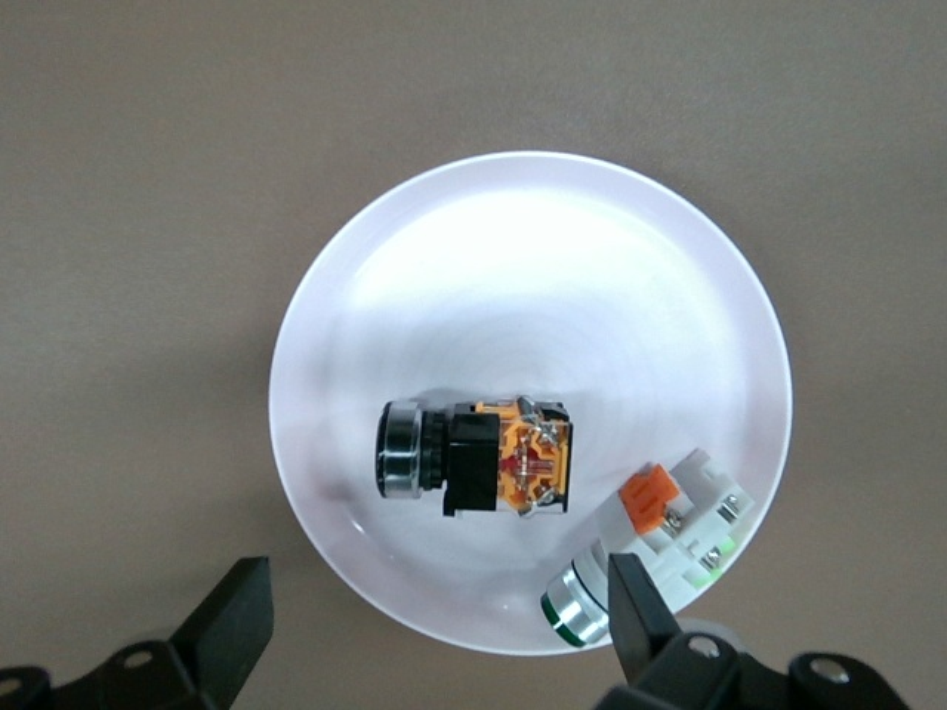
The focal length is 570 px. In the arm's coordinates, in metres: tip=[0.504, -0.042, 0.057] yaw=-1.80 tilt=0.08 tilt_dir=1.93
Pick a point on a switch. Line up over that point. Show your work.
Switch: at (474, 460)
Where the gripper would land: (451, 512)
Error right in the image ~ 0.008 m
Error up in the image ~ 0.019 m
Image right, in the arm's axes = (cos(yaw), sin(yaw)) = (cos(-1.80), sin(-1.80)) = (-0.227, -0.974)
Image up, in the arm's axes = (-sin(yaw), cos(yaw)) = (0.974, -0.227)
Move = error right * image right + error up * image up = 0.008 * (-0.227, -0.974) + 0.019 * (0.974, -0.227) = (0.017, -0.012) m
New position = tip + move = (0.504, -0.042) + (0.017, -0.012) = (0.521, -0.054) m
Length of the move = sqrt(0.017**2 + (-0.012)**2) = 0.021 m
Already lined up (within 0.02 m)? 0.021 >= 0.02, so no
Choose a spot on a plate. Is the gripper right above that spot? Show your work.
Plate: at (533, 283)
Where the gripper would land: (451, 512)
Error right in the image ~ 0.029 m
Error up in the image ~ 0.078 m
Image right, in the arm's axes = (cos(yaw), sin(yaw)) = (cos(-1.80), sin(-1.80)) = (-0.227, -0.974)
Image up, in the arm's axes = (-sin(yaw), cos(yaw)) = (0.974, -0.227)
Move = error right * image right + error up * image up = 0.029 * (-0.227, -0.974) + 0.078 * (0.974, -0.227) = (0.069, -0.046) m
New position = tip + move = (0.504, -0.042) + (0.069, -0.046) = (0.573, -0.088) m
Length of the move = sqrt(0.069**2 + (-0.046)**2) = 0.083 m
Lined up (within 0.02 m)? 0.083 >= 0.02, so no
